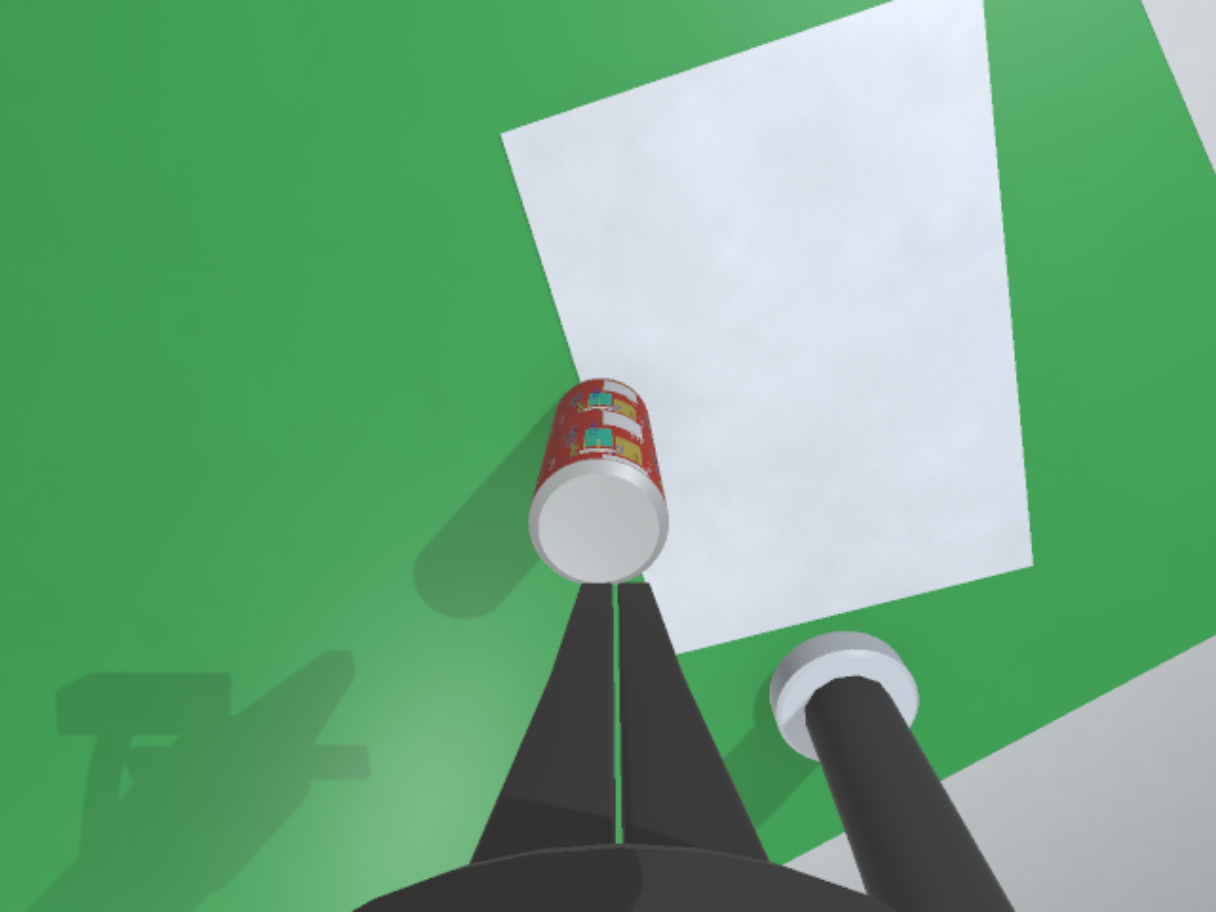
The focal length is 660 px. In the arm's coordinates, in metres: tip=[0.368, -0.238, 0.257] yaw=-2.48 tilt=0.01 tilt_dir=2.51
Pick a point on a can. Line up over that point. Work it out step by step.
Can: pixel (599, 487)
Spot straight below the gripper: (610, 364)
Error right in the image ~ -0.004 m
Error up in the image ~ -0.016 m
Image right, in the arm's axes = (cos(yaw), sin(yaw)) = (cos(-2.48), sin(-2.48)) = (-0.789, -0.614)
Image up, in the arm's axes = (-sin(yaw), cos(yaw)) = (0.614, -0.789)
Move = error right * image right + error up * image up = -0.004 * (-0.789, -0.614) + (-0.016) * (0.614, -0.789) = (-0.007, 0.015) m
Goal = tip + move = (0.368, -0.238) + (-0.007, 0.015) = (0.361, -0.223) m
Distance to move = sqrt((-0.007)**2 + 0.015**2) = 0.017 m
Already lined up (within 0.02 m)? 0.017 < 0.02, so yes
